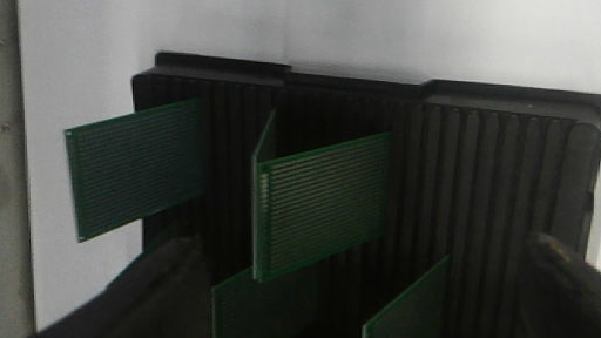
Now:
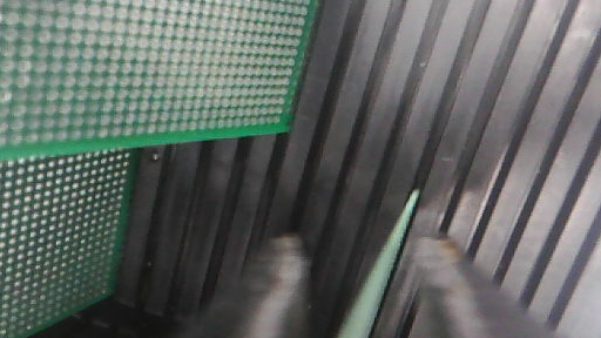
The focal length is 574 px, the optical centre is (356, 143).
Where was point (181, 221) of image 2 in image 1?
[342, 281]
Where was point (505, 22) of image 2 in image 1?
[470, 175]
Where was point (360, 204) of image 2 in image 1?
[424, 264]
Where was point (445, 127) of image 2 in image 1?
[455, 223]
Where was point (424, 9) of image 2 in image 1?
[432, 173]
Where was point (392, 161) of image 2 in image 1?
[434, 242]
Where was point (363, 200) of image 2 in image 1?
[424, 262]
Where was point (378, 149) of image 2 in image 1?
[426, 238]
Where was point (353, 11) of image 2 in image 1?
[401, 178]
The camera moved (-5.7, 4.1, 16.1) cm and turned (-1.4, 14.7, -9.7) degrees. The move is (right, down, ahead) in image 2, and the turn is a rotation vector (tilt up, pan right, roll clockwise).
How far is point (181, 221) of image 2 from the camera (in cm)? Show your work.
Same point in image 1: (342, 281)
Lens distortion: small
Without the rotation = (342, 281) rotated by (1.4, -14.7, 9.7) degrees = (168, 255)
Shift in y = 255 − 221 = 34 px
Pixels from centre = 255 − 143 = 112 px
Depth = (focal length × move down − pixels from centre × move ahead) ÷ shift = (574 × 4.1 − 112 × 16.1) ÷ 34 = (2353.4 − 1803.2) ÷ 34 = 550.2 ÷ 34 = 16.2 cm
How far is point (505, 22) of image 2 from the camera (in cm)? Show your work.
Same point in image 1: (470, 175)
Lens distortion: small
Without the rotation = (470, 175) rotated by (1.4, -14.7, 9.7) degrees = (316, 167)
Shift in x = 316 − 505 = -189 px
Pixels from centre = 316 − 356 = -40 px
Depth = (focal length × move right − pixels from centre × move ahead) ÷ shift = (574 × (-5.7) − (-40) × 16.1) ÷ (-189) = (-3271.8 − (-644)) ÷ (-189) = -2627.8 ÷ (-189) = 13.9 cm
